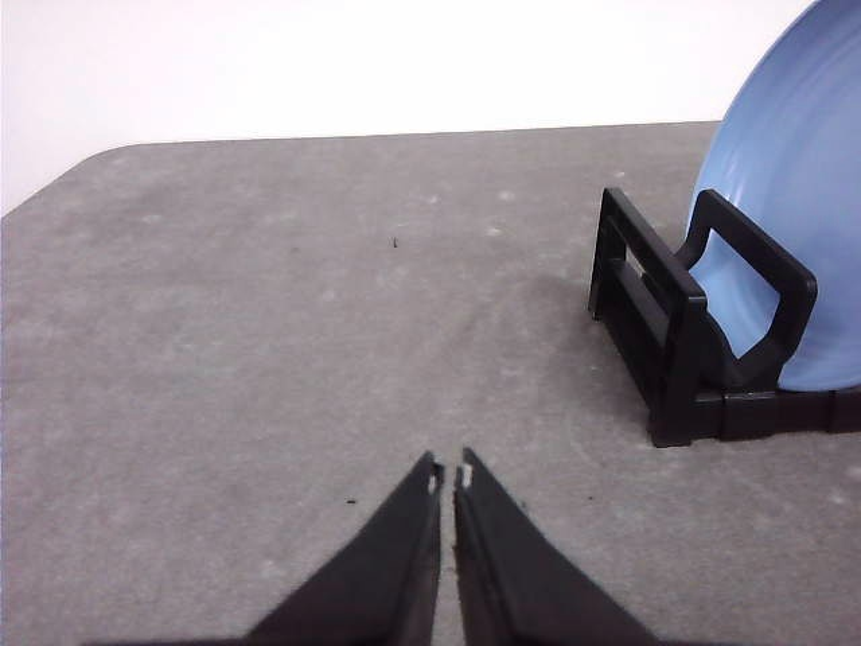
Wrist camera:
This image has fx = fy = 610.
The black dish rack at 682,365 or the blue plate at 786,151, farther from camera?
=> blue plate
